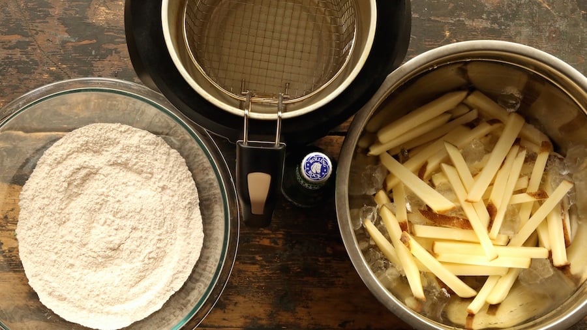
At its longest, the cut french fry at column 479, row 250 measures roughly 135 mm.
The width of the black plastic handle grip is 44 mm.
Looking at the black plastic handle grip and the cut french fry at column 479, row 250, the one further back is the cut french fry.
